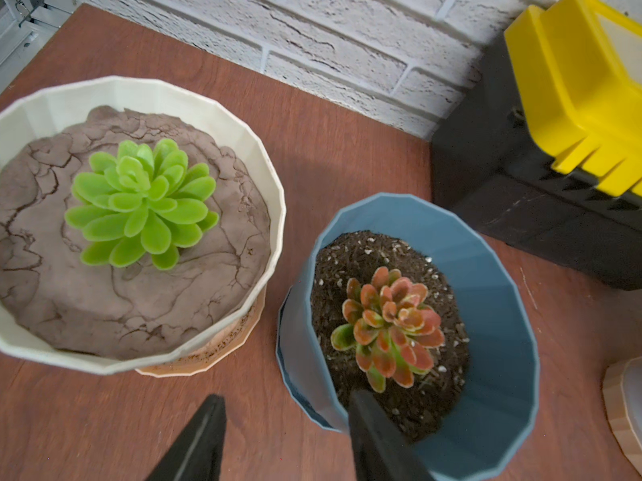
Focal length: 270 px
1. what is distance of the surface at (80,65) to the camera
Close to 27 cm.
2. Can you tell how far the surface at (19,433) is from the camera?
Roughly 15 cm.
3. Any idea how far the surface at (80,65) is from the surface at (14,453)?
Straight line: 34 cm.
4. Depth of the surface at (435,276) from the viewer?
Depth: 20 cm.
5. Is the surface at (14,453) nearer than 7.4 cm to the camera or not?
no
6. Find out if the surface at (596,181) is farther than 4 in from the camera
yes
